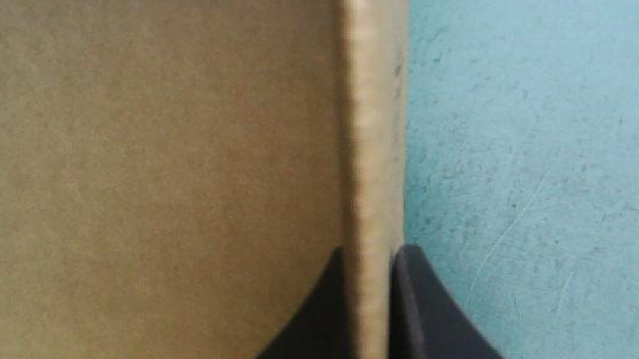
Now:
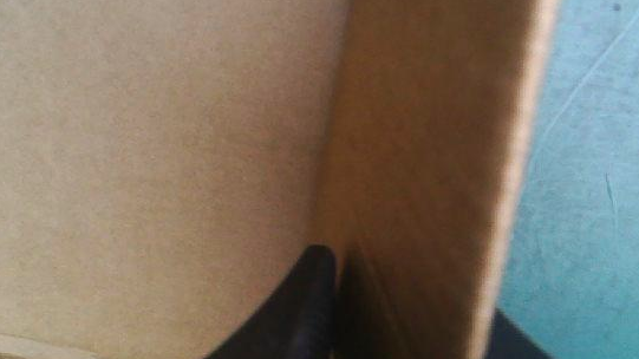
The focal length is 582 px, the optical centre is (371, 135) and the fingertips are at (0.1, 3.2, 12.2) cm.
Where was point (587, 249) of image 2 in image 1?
[505, 339]
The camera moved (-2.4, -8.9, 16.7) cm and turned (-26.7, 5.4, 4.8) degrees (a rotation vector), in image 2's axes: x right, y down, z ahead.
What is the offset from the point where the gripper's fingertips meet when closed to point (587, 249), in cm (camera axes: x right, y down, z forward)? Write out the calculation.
In image 1: (505, 339)
Lens distortion: small
Without the rotation = (505, 339) rotated by (26.7, -5.4, -4.8) degrees = (447, 50)
Parallax in y = 50 - 249 = -199 px
Pixels from centre = 50 - 135 = -85 px
Depth = (focal length * move down - pixels from centre * move ahead) / parallax = (582 * (-8.9) - (-85) * 16.7) / (-199) = (-5179.8 - (-1419.5)) / (-199) = -3760.3 / (-199) = 18.9 cm
Right of the camera = (x - centre x) * depth / focal length = (587 - 371) * 18.9 / 582 = 7.0 cm
Down from the camera = (y - centre y) * depth / focal length = (249 - 135) * 18.9 / 582 = 3.7 cm
From the fingertips = (right, down, depth) - fingertips = (7.0, 3.7, 18.9) - (0.1, 3.2, 12.2) = (6.9, 0.5, 6.7) cm
Between the fingers? no
